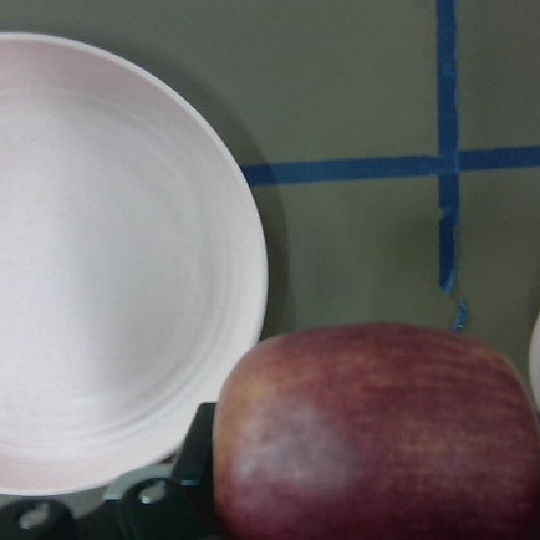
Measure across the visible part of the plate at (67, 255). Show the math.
Physical size: about 19.2 cm
Opposite edges: (90, 46), (90, 488)
Size in the image = 488 - 46 = 442 px
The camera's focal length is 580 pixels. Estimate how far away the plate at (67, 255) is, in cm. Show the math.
Depth = focal length * physical size / size in the image = 580 * 19.2 / 442 = 25.2 cm
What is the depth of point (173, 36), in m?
0.258
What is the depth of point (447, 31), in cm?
26.6
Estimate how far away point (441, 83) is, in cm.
27.0
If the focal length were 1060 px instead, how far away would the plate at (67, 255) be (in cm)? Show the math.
Depth = focal length * physical size / size in the image = 1060 * 19.2 / 442 = 46.0 cm
